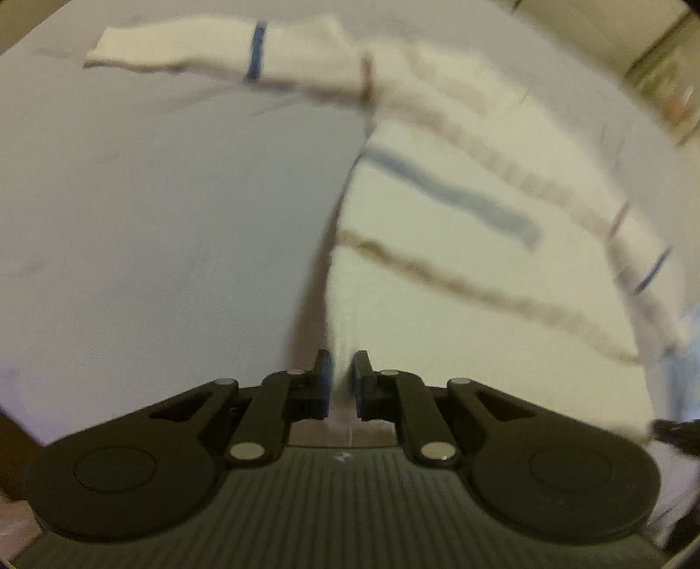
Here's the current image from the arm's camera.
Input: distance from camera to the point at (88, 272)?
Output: About 20.5 centimetres
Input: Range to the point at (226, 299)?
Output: About 23.9 centimetres
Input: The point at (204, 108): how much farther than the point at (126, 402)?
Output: About 8.9 centimetres
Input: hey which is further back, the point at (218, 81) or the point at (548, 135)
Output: The point at (548, 135)
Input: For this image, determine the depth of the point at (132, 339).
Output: About 20.6 centimetres
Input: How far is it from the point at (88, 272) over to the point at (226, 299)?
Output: About 12.4 centimetres
